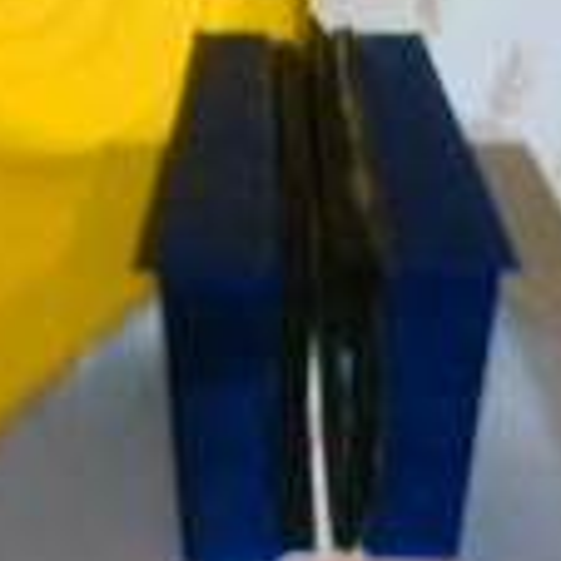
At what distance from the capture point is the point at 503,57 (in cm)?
23.0

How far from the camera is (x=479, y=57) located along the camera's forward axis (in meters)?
0.231

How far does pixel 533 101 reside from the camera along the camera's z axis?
23.4cm

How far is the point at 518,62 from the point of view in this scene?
9.04 inches

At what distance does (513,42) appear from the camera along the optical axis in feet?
0.746

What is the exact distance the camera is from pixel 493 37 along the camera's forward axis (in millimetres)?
228

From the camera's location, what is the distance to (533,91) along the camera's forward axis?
233 millimetres

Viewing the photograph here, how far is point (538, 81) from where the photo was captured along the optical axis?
0.759 ft
